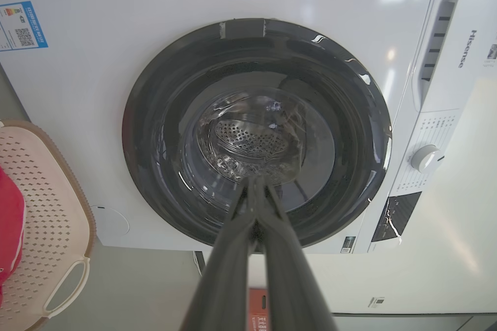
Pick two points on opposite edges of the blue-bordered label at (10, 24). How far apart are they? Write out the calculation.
Real size ≈ 7.1 cm
Endpoints: (8, 4), (14, 49)
Size in pixels = √((14 - 8)² + (49 - 4)²) = 45 px
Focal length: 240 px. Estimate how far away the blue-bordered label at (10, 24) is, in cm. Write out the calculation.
Distance = focal length · real size / size in pixels = 240 · 7.1 / 45 = 37.9 cm
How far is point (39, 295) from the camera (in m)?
0.388
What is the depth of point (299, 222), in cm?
53.0
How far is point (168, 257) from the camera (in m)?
1.070
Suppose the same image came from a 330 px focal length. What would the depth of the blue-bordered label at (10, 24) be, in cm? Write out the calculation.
Distance = focal length · real size / size in pixels = 330 · 7.1 / 45 = 52.1 cm
